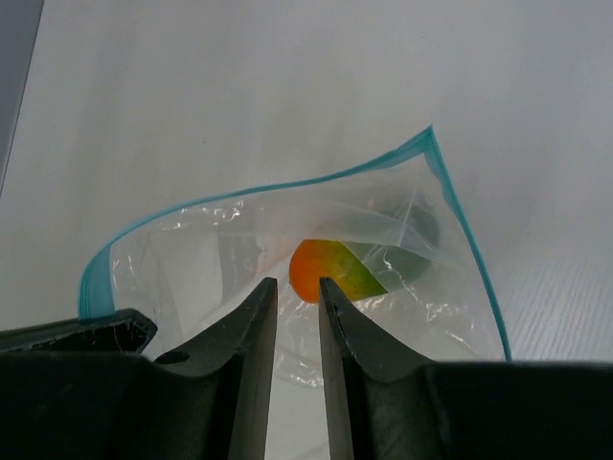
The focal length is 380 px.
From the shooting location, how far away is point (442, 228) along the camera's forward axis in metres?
0.301

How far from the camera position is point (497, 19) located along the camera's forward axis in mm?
290

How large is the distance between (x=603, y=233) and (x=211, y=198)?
32.6cm

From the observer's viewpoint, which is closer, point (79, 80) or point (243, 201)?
point (243, 201)

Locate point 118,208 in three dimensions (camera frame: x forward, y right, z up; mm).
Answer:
(407, -205, 27)

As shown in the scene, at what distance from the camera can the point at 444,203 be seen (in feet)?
0.987

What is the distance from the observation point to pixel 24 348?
12.2 cm

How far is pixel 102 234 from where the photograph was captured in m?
0.414

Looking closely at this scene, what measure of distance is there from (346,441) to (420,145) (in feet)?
0.912

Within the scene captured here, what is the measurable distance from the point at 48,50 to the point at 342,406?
54.8 centimetres

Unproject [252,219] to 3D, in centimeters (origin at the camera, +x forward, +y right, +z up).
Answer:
(35.6, -5.1, 1.3)

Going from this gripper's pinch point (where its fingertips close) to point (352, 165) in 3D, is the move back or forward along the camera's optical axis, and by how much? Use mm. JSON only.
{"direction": "forward", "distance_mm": 177}

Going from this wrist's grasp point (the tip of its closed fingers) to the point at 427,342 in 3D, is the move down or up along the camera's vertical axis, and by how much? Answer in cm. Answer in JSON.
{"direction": "down", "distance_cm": 6.9}

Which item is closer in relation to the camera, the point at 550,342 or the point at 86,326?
the point at 86,326

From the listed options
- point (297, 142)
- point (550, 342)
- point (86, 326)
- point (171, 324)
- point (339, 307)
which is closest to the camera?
point (339, 307)

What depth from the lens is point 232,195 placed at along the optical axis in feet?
1.186

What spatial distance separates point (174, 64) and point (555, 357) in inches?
17.01

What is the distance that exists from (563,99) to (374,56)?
150 millimetres

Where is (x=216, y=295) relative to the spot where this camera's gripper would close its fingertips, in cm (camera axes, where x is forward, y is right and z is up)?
(22.0, -8.4, -4.1)

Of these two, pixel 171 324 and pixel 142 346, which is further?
pixel 171 324

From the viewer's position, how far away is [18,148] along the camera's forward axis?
45.8 cm

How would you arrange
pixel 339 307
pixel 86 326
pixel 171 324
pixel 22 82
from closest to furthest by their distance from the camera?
1. pixel 339 307
2. pixel 86 326
3. pixel 171 324
4. pixel 22 82

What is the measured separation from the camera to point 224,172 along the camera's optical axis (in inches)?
14.39

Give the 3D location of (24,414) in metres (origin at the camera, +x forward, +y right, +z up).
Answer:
(0.031, -0.023, -0.015)

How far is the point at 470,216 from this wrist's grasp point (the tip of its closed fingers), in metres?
0.201

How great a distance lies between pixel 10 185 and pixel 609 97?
0.620m

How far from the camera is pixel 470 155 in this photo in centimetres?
29.6
